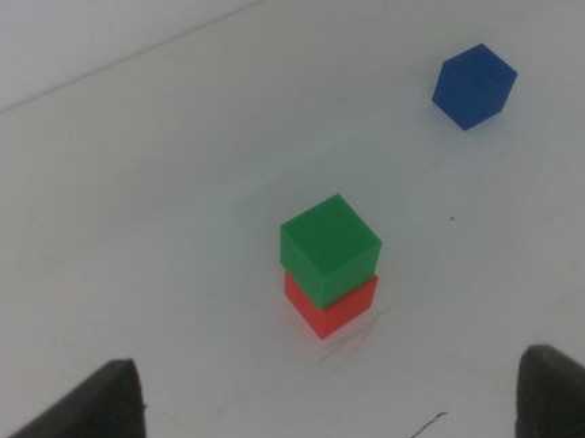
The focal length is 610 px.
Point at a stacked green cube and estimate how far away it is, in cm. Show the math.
Location: (331, 244)
Edges: (291, 275), (368, 226)
Size in pixels = √((368 − 291)² + (275 − 226)²) = 91 px
Real size ≈ 6.5 cm
Depth = focal length × real size / size in pixels = 610 × 6.5 / 91 = 43.6 cm
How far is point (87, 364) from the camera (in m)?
0.472
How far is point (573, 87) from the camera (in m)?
0.670
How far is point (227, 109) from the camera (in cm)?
65.0
